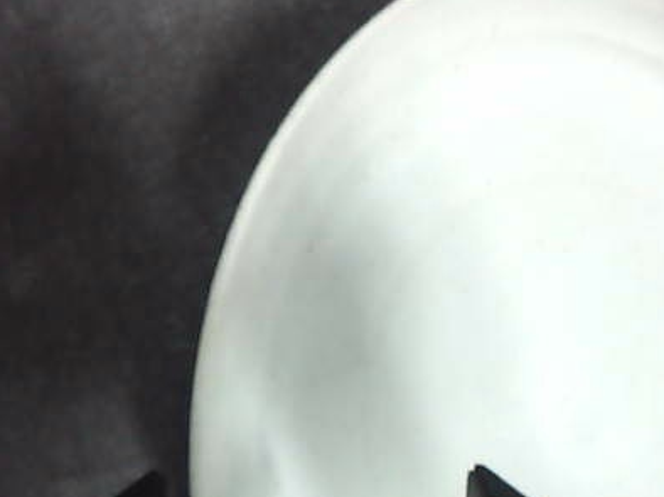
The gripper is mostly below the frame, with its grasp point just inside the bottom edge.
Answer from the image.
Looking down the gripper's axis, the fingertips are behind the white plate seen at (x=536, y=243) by 0.080 m.
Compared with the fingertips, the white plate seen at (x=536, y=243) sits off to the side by 0.053 m to the right.
